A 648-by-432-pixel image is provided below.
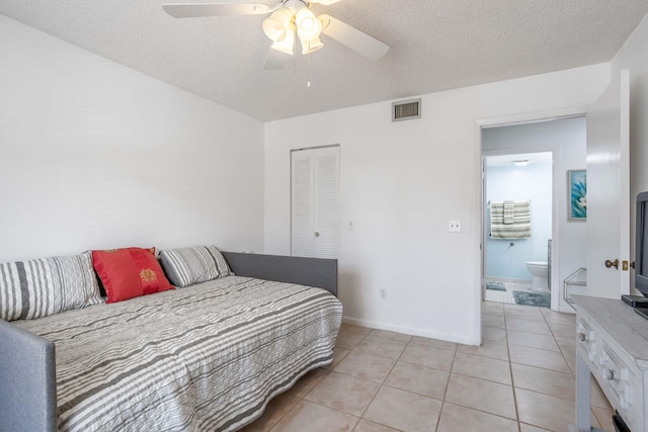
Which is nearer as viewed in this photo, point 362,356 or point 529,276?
point 362,356

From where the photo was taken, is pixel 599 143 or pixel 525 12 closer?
pixel 525 12

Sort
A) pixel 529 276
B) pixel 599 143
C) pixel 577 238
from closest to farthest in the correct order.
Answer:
1. pixel 599 143
2. pixel 577 238
3. pixel 529 276

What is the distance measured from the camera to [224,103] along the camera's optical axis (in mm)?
3367

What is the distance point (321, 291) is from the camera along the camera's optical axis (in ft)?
7.94

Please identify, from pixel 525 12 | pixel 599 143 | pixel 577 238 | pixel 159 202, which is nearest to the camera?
pixel 525 12

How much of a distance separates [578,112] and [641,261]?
1736mm

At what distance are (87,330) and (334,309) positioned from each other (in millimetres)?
1548

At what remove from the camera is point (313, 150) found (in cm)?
374

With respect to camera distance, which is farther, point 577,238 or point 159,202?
point 577,238

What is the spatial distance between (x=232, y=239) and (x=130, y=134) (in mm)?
1484

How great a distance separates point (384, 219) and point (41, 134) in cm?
286

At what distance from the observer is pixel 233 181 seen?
356 centimetres

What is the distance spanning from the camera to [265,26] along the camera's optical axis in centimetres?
153

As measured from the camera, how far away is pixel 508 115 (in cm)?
275

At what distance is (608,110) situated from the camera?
204 centimetres

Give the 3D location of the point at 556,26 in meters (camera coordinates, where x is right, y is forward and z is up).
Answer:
(1.47, 1.96, 1.20)

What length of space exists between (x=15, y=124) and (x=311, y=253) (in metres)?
2.77

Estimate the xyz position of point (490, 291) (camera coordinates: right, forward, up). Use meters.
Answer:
(2.72, 5.04, -1.24)

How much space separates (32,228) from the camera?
1.99 meters

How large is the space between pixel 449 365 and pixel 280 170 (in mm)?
2792

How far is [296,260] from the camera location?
274 centimetres

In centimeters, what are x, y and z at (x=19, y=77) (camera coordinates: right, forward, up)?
(-191, 193, 87)
